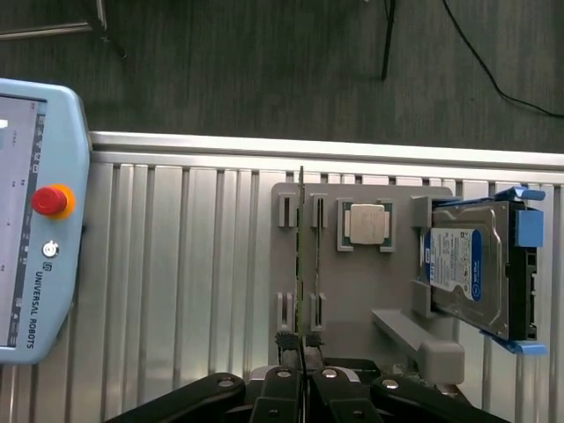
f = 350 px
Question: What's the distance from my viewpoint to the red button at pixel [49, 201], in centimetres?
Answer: That's 33.9 centimetres.

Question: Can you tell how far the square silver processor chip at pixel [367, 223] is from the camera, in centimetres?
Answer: Around 38.0 centimetres.

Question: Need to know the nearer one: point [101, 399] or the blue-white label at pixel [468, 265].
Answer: Should be the blue-white label at pixel [468, 265].

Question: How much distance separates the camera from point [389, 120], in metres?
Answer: 1.259 metres or so.

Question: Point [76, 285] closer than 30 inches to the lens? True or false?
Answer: true

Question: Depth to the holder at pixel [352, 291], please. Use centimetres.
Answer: Estimated at 39.1 centimetres.

